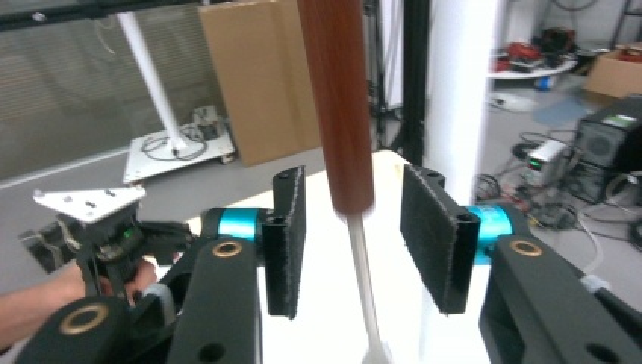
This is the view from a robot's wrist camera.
> Which sits further from the lens, the surface at (41, 175) or the surface at (264, 123)?
the surface at (41, 175)
> Which sits further from the lens, the surface at (179, 207) or the surface at (112, 108)?
the surface at (112, 108)
> Which sits further from the lens, the surface at (553, 219) or the surface at (190, 141)?
the surface at (190, 141)
